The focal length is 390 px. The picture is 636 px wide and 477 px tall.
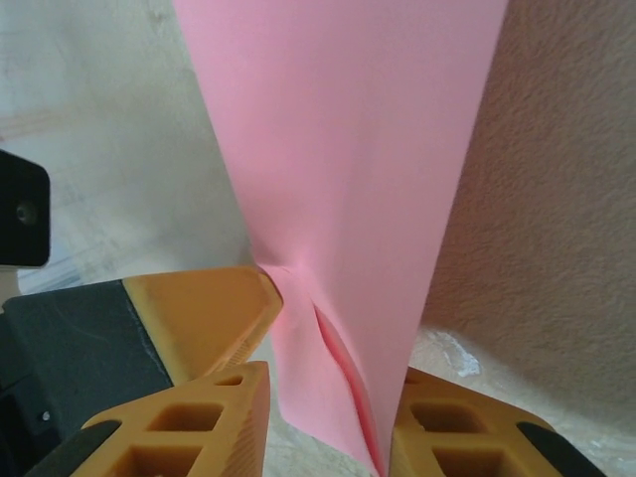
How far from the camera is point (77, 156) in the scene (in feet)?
0.89

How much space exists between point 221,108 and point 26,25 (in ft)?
0.63

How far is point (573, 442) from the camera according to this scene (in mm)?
84

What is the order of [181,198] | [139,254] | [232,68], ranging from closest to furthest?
[232,68]
[181,198]
[139,254]

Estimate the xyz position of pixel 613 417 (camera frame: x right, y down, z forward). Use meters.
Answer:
(0.058, 0.035, 0.075)

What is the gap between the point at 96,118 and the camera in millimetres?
210

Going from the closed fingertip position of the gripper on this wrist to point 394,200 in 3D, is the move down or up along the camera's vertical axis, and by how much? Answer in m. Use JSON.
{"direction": "up", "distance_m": 0.042}

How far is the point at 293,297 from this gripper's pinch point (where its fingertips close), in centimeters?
4.5

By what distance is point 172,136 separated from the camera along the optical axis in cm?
15.5

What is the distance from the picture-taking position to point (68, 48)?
0.20 m

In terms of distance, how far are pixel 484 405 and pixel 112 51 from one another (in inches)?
7.14

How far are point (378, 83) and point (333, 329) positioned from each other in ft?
0.25

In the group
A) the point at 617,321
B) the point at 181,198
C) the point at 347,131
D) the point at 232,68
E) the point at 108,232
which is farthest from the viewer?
the point at 108,232

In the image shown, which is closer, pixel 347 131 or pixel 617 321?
pixel 617 321

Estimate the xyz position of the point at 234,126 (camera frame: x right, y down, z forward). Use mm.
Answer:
(-25, -34, 121)

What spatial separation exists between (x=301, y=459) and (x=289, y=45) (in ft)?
0.67

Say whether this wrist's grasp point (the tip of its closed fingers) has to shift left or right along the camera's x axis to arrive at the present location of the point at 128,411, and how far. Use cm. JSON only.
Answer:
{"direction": "left", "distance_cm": 3.3}

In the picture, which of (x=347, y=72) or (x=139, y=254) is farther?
(x=139, y=254)

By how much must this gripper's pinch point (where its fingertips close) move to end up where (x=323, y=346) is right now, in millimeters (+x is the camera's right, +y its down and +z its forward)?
(2, 3, 38)

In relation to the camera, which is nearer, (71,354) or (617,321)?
(617,321)

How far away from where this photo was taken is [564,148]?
0.06 m

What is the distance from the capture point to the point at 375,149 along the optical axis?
0.09 meters

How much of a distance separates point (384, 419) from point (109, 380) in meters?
0.07

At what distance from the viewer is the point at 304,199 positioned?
0.11 meters

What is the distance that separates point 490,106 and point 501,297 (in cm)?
3.9

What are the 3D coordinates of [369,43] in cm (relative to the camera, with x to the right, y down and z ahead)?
(1.0, -3.7, 7.5)

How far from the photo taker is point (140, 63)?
0.15 m
